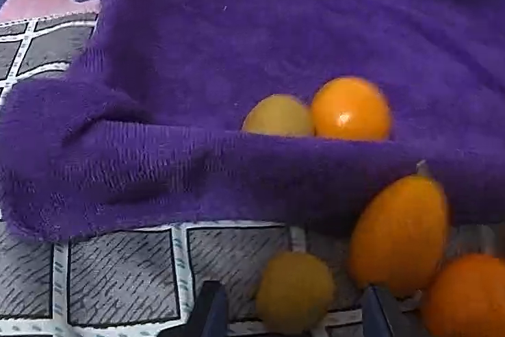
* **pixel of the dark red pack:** not in frame
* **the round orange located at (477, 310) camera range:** 4.6 in
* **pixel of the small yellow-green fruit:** (295, 291)
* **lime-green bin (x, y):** not found
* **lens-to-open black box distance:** can't see any open black box
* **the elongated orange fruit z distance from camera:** 5.0 in
